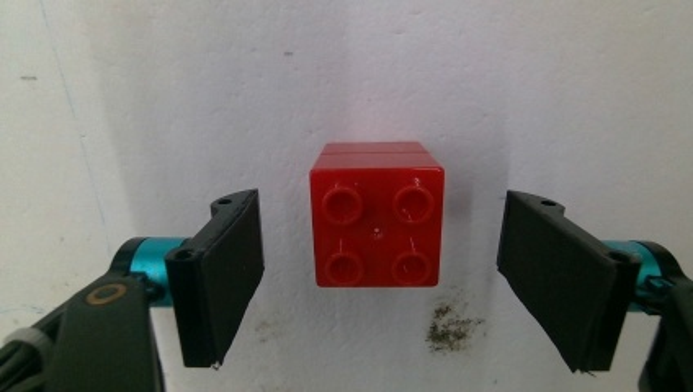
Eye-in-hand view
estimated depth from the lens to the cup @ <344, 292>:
not found
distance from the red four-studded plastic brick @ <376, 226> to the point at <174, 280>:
43 mm
